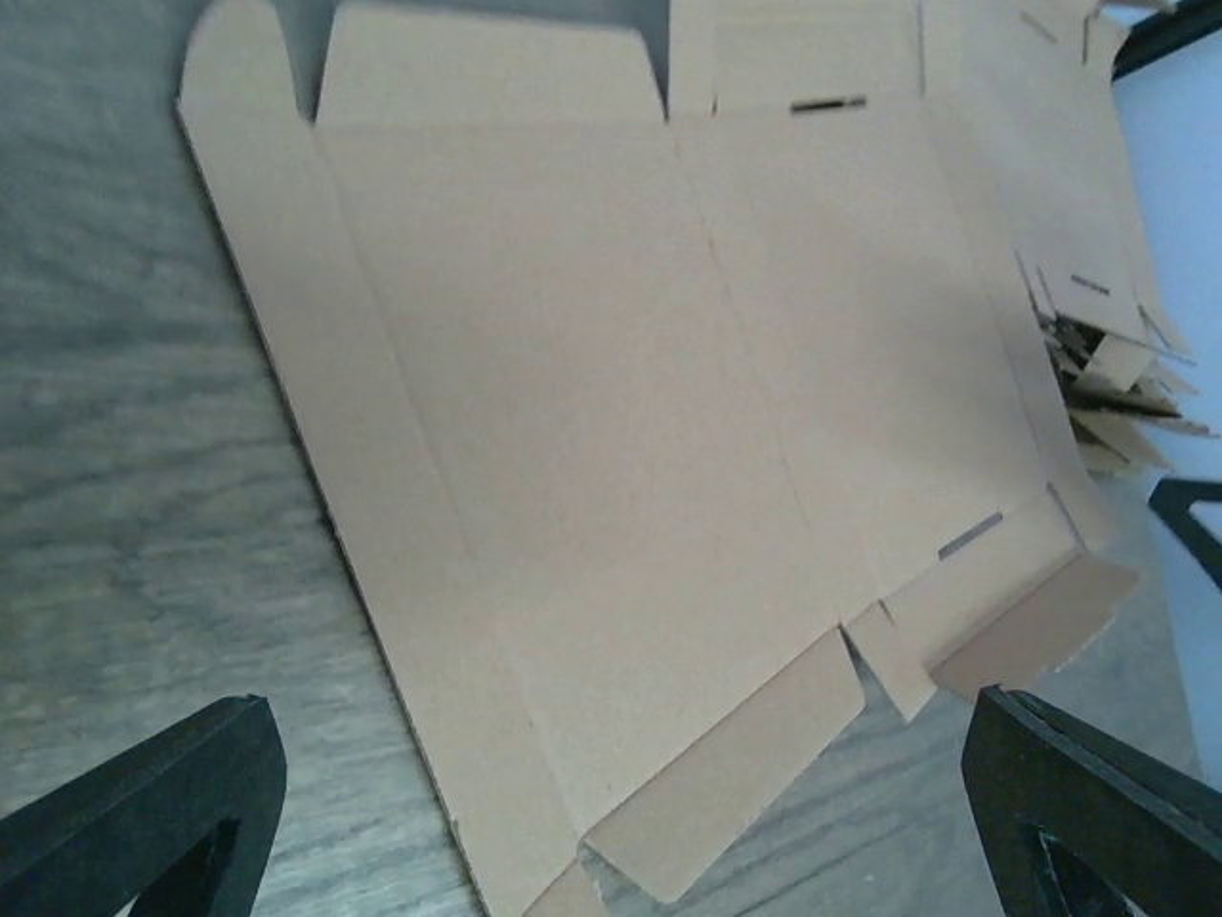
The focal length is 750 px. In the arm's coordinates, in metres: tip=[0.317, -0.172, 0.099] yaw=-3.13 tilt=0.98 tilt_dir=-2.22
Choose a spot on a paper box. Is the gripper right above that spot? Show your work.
Paper box: at (673, 392)
Where the gripper would land: (338, 716)
Error right in the image ~ 0.105 m
Error up in the image ~ 0.101 m
Image right, in the arm's axes = (cos(yaw), sin(yaw)) = (cos(-3.13), sin(-3.13)) = (-1.000, -0.012)
Image up, in the arm's axes = (-sin(yaw), cos(yaw)) = (0.012, -1.000)
Move = error right * image right + error up * image up = 0.105 * (-1.000, -0.012) + 0.101 * (0.012, -1.000) = (-0.104, -0.102) m
Target = tip + move = (0.317, -0.172) + (-0.104, -0.102) = (0.213, -0.274) m
Distance to move = sqrt((-0.104)**2 + (-0.102)**2) = 0.146 m
Lined up (within 0.02 m)? 0.146 >= 0.02, so no
